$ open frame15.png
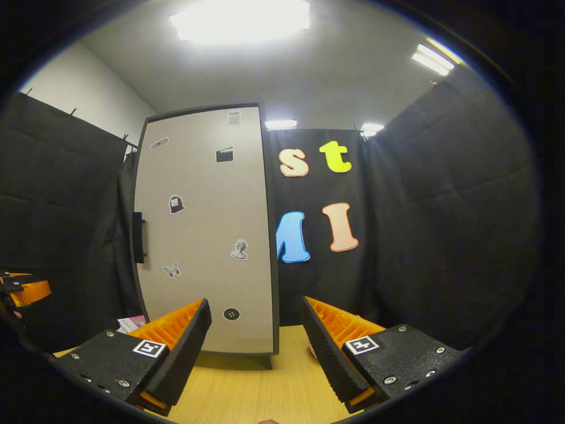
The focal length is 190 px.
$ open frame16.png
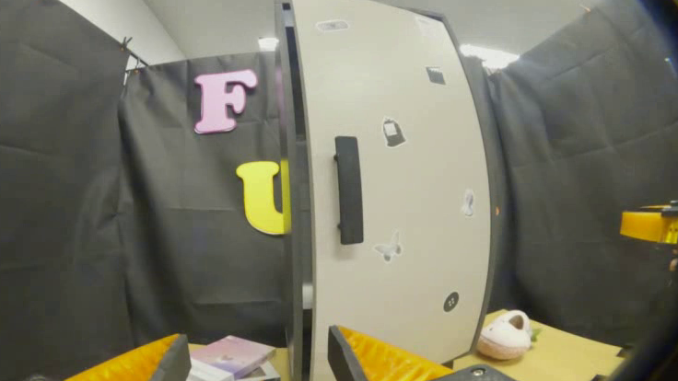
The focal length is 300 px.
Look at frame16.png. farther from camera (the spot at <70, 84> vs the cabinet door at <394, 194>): spot at <70, 84>
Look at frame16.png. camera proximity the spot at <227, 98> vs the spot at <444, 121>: spot at <444, 121>
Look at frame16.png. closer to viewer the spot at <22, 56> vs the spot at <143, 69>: spot at <22, 56>
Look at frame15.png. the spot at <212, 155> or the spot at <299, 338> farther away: spot at <299, 338>
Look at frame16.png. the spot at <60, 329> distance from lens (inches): 18.6
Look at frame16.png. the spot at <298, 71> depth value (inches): 18.6
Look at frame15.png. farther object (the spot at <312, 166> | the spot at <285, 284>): spot at <312, 166>
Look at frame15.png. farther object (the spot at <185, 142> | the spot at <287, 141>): spot at <287, 141>
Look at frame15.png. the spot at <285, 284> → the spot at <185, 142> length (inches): 33.3
